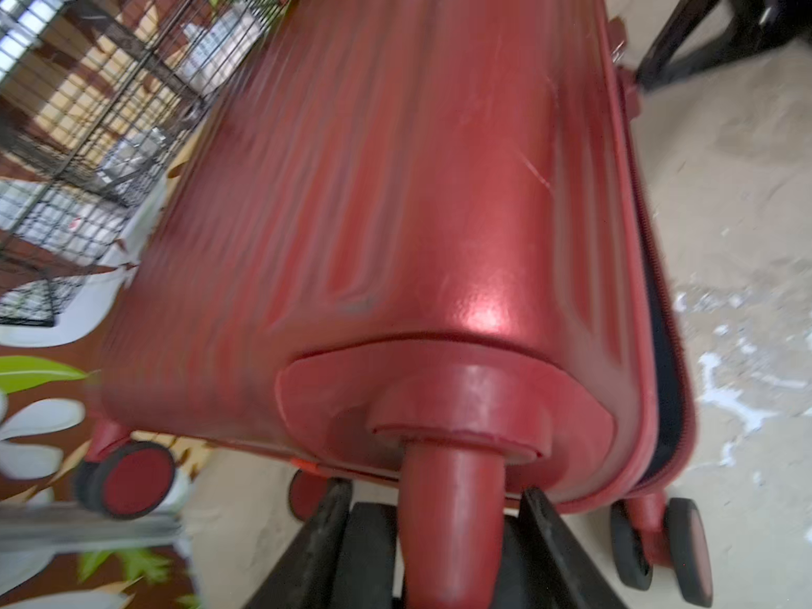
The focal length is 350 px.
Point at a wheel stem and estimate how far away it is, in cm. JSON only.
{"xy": [449, 547], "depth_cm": 5.8}
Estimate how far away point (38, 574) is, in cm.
41.7
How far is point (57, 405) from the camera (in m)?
0.426
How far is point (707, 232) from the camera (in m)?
0.329
